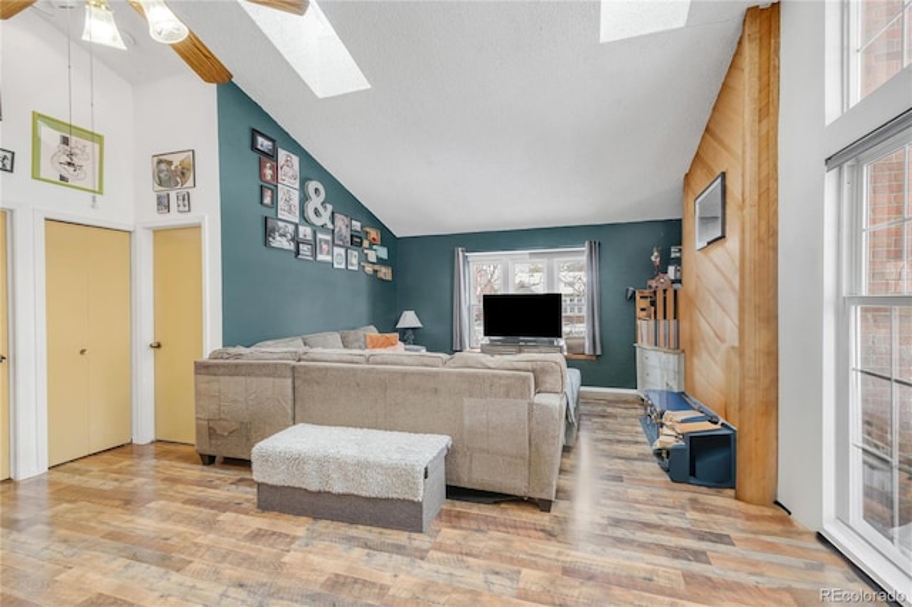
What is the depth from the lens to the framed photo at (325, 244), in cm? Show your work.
Edge pixels: (324, 232), (324, 262)
Actual size parallel to the image plane ≈ 35.3 cm
Apparent size = 262 - 232 = 30 px
Focal length ≈ 380 px
Distance from the camera = focal length * actual size / apparent size = 380 * 35.3 / 30 = 447.1 cm
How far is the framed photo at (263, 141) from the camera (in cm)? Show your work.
Edge pixels: (251, 128), (274, 158)
Actual size parallel to the image plane ≈ 36.4 cm
Apparent size = sqrt((274 - 251)^2 + (158 - 128)^2) = 38 px
Distance from the camera = focal length * actual size / apparent size = 380 * 36.4 / 38 = 364.0 cm
